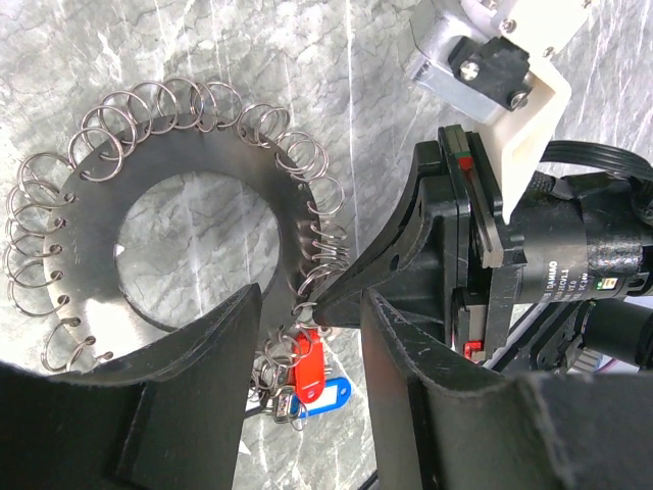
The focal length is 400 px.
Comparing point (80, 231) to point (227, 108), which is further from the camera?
point (227, 108)

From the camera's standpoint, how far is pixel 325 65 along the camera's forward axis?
226 millimetres

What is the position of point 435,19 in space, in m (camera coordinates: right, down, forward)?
(0.035, -0.071, 0.124)

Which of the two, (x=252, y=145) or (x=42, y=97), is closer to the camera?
(x=42, y=97)

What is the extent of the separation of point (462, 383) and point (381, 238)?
14.7 cm

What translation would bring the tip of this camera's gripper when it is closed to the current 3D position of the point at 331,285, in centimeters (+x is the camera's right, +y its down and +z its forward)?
(1.0, 0.6, 10.5)

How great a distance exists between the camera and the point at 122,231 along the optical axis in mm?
187

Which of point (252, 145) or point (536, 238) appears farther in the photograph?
point (252, 145)

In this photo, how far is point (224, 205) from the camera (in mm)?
211

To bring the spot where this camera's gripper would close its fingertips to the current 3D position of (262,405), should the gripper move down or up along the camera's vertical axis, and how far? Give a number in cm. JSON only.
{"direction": "down", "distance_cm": 8.0}

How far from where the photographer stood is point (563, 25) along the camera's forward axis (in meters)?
0.117

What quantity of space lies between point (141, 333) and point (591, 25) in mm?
448

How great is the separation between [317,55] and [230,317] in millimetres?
172

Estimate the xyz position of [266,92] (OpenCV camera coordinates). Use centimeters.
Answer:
(-3.1, -8.2, 21.1)

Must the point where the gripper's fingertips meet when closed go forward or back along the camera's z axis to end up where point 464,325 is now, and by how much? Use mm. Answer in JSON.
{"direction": "forward", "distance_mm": 35}

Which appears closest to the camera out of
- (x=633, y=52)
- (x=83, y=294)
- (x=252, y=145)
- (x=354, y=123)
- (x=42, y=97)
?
(x=42, y=97)

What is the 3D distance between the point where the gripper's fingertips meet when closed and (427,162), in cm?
7.7

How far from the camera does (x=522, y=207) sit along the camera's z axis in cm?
16.9

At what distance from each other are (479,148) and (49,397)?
0.543ft

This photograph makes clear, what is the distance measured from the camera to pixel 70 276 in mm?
179

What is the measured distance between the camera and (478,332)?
0.615 feet

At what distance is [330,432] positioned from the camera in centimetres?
28.4

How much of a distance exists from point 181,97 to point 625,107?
46.8cm

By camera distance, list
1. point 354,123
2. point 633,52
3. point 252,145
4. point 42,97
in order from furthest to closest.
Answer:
point 633,52
point 354,123
point 252,145
point 42,97

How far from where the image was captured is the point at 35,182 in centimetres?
16.5

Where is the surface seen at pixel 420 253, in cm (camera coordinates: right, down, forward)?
(4.2, 0.3, 17.6)
